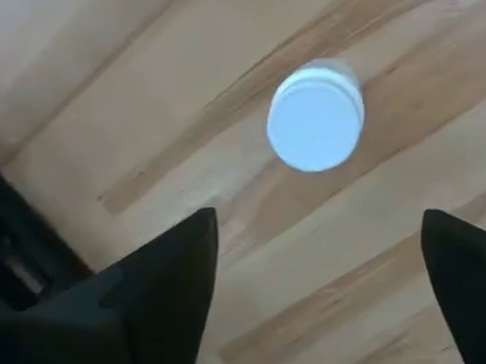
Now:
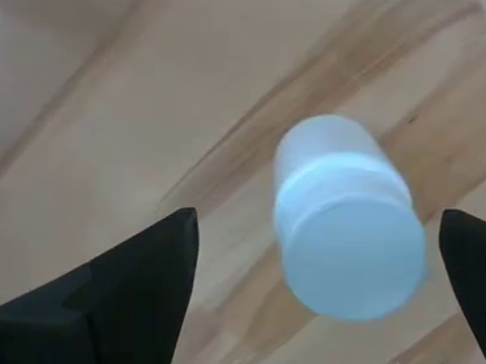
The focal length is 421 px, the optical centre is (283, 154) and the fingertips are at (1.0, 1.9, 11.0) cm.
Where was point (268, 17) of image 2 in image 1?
out of view
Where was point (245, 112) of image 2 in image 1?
[271, 49]
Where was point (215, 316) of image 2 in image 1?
[231, 204]
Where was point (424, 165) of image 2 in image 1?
[397, 108]
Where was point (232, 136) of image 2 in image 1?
[259, 67]
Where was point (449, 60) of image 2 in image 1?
[422, 29]
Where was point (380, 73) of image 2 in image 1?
[370, 33]
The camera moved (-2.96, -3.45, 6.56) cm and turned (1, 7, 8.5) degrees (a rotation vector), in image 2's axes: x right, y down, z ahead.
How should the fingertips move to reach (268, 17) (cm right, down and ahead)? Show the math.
In image 1: out of view, so can't triangulate
Depth ~ 16.3 cm
Right of the camera = (x - centre x) * depth / focal length = (268 - 283) * 16.3 / 421 = -0.6 cm
Down from the camera = (y - centre y) * depth / focal length = (17 - 154) * 16.3 / 421 = -5.3 cm
Offset = (right, down, depth) - fingertips = (-0.6, -5.3, 16.3) - (1.0, 1.9, 11.0) = (-1.6, -7.2, 5.3) cm
Would the fingertips close on that exact spot? no
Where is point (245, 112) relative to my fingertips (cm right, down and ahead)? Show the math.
In image 1: (271, 49)
Lens distortion: small
Corrected for the turn = (271, 49) rotated by (-1, -7, -8.5) degrees = (204, 62)
Parallax in y = 62 - 112 = -50 px
Pixels from centre = 62 - 154 = -92 px
Depth = (focal length * move down - pixels from centre * move ahead) / parallax = (421 * (-3.45) - (-92) * 6.56) / (-50) = (-1452.45 - (-603.52)) / (-50) = -848.93 / (-50) = 17.0 cm
Right of the camera = (x - centre x) * depth / focal length = (245 - 283) * 17.0 / 421 = -1.5 cm
Down from the camera = (y - centre y) * depth / focal length = (112 - 154) * 17.0 / 421 = -1.7 cm
Offset = (right, down, depth) - fingertips = (-1.5, -1.7, 17.0) - (1.0, 1.9, 11.0) = (-2.5, -3.6, 6.0) cm
Would the fingertips close on that exact spot? no
